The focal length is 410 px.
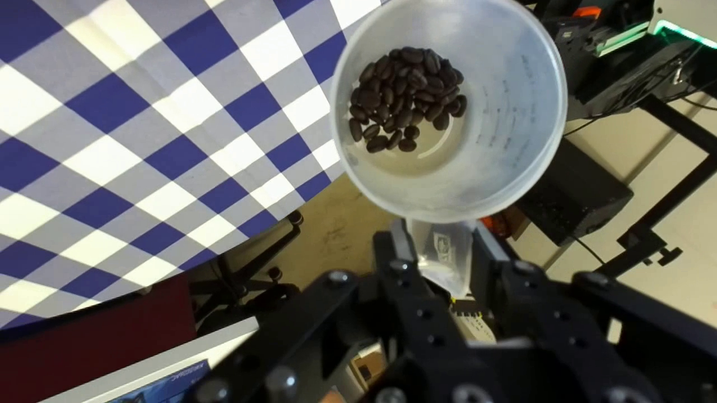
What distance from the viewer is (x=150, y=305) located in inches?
27.18

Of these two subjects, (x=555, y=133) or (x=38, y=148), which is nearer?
(x=555, y=133)

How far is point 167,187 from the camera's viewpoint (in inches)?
15.25

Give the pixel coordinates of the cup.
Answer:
(506,162)

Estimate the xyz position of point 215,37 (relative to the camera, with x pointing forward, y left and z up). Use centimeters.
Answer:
(31.1, 10.8, 12.4)

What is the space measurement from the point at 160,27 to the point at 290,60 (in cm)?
10.5

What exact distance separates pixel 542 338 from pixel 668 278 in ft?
6.79

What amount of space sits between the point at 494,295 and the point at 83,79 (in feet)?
0.99

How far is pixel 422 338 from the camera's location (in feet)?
0.30

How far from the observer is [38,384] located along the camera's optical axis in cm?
57.6

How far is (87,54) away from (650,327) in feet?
1.09

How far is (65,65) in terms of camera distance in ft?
0.90

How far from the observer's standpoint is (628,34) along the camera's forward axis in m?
0.51

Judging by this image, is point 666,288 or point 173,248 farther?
point 666,288

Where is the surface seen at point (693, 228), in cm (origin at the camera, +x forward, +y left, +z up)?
(159.8, -129.9, -10.6)

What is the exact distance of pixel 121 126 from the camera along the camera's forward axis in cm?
32.2

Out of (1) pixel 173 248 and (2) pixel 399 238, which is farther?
(1) pixel 173 248

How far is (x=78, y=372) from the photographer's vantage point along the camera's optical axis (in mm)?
598
